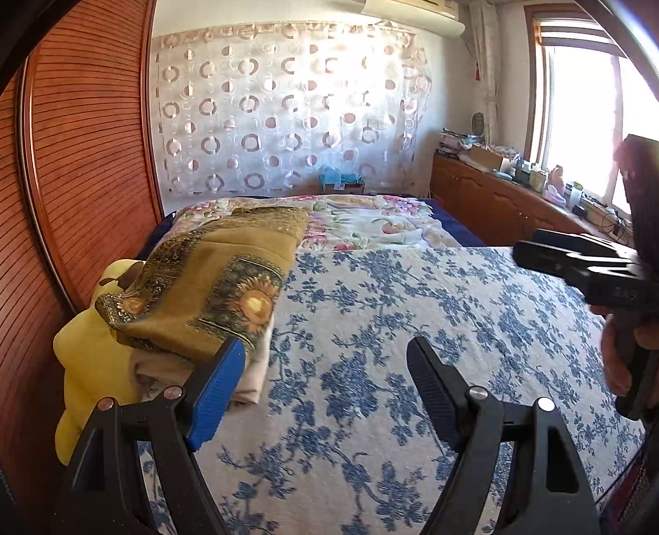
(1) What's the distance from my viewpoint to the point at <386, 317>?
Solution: About 10.5 inches.
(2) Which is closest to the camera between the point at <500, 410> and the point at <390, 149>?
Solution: The point at <500, 410>.
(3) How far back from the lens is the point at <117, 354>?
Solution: About 7.9 inches.
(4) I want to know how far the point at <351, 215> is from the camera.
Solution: About 45.6 inches.
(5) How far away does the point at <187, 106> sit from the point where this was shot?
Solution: About 55.3 inches.
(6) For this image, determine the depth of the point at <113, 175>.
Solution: About 23.8 inches.
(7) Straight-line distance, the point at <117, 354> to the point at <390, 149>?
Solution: About 82.0 inches.
